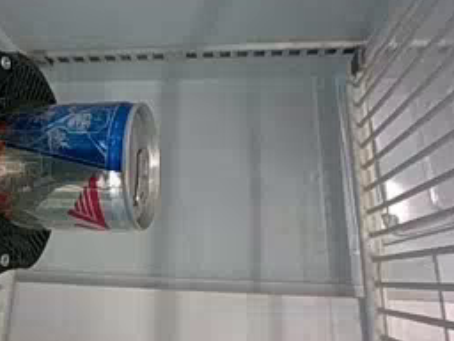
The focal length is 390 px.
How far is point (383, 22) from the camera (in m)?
0.258
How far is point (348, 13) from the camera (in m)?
0.268
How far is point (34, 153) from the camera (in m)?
0.152
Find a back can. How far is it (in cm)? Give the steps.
Pixel: (54, 166)
Edges: (6, 116), (6, 215)
Apparent span = 215 - 116 = 99 px
Actual span: about 4.0 cm
Depth = focal length * actual span / apparent span = 390 * 4.0 / 99 = 15.8 cm
